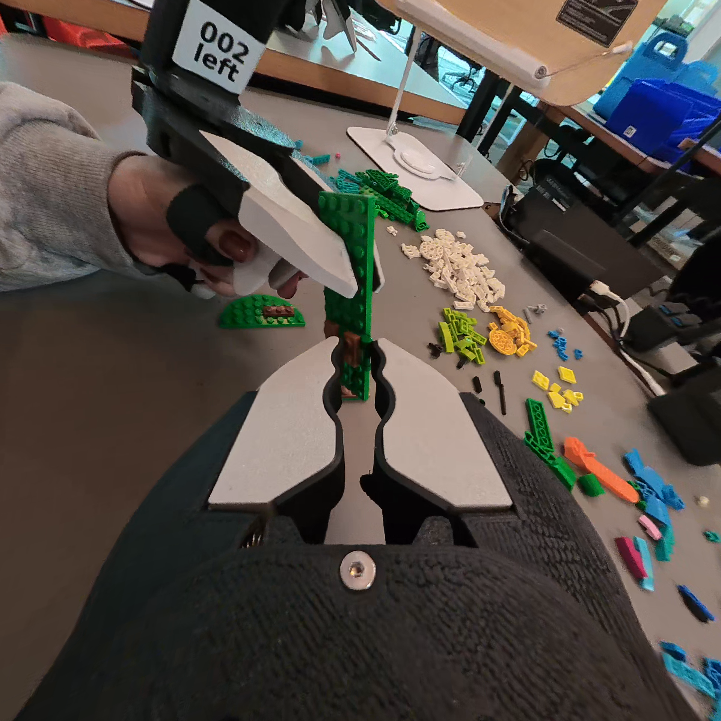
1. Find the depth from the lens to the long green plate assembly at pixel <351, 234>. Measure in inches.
Roughly 4.9in.
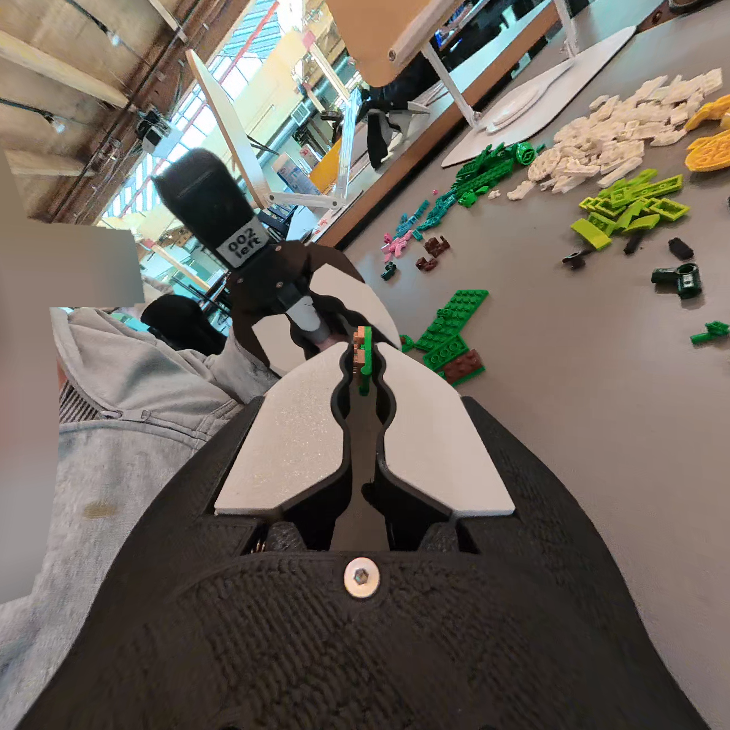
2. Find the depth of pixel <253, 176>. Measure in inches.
Roughly 22.8in.
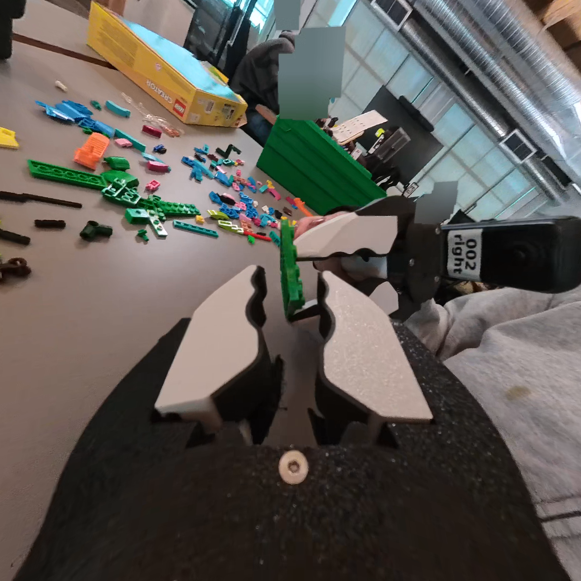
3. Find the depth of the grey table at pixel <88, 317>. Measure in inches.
Roughly 5.9in.
